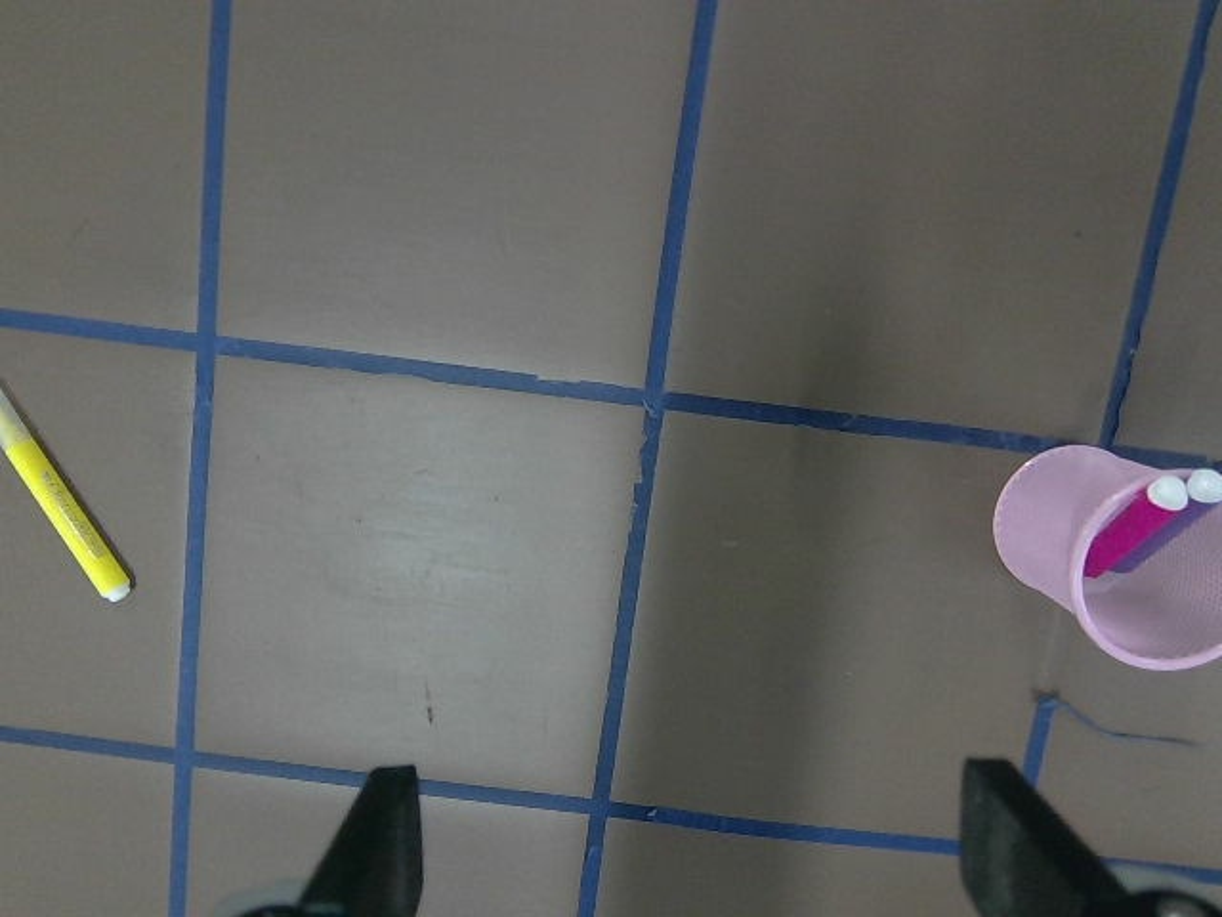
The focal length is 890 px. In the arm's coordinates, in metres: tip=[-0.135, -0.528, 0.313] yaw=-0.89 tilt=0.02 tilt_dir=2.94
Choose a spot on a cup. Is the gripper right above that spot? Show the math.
Cup: at (1066, 554)
Spot straight below the gripper: (650, 494)
Offset right in the image ≈ 0.179 m
Offset up in the image ≈ -0.015 m
Image right, in the arm's axes = (cos(yaw), sin(yaw)) = (cos(-0.89), sin(-0.89)) = (0.629, -0.777)
Image up, in the arm's axes = (-sin(yaw), cos(yaw)) = (0.777, 0.629)
Move = offset right · image right + offset up · image up = 0.179 · (0.629, -0.777) + (-0.015) · (0.777, 0.629) = (0.101, -0.149) m
New position = tip + move = (-0.135, -0.528) + (0.101, -0.149) = (-0.034, -0.677) m
Length of the move = √(0.101² + (-0.149)²) = 0.180 m
Lined up (within 0.02 m)? 0.180 ≥ 0.02, so no
